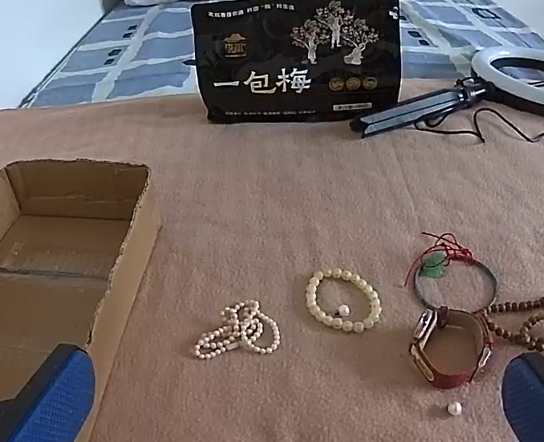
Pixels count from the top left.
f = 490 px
[request] how far between pixel <325, 16> and pixel <115, 426>
(in centimetres) Leave out the unit.
[reply] 45.5
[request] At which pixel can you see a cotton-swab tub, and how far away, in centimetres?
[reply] not in this picture
[request] Does this frame include the loose pearl? Answer yes or no.
[reply] yes
[request] is there a watch here
Answer yes or no.
[reply] yes
[request] Do you think pixel <133, 296> or pixel <52, 375> is closer to the camera?
[reply] pixel <52, 375>
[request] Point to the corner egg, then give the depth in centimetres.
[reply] not in this picture
